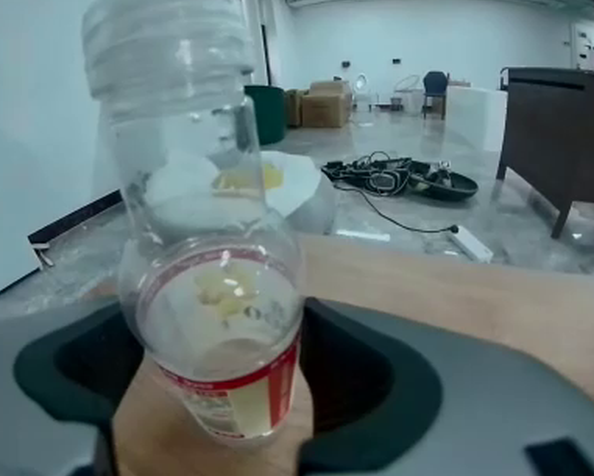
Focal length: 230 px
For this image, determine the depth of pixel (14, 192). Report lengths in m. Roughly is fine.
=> 0.6
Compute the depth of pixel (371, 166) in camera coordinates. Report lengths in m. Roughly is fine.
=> 1.5
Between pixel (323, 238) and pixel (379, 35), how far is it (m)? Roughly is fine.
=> 5.6
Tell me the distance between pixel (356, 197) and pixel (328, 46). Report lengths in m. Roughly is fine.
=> 4.7
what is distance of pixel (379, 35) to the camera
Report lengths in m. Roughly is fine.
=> 3.8
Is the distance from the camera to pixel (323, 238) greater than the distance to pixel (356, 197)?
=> No.
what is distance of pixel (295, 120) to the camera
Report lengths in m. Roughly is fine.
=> 3.2
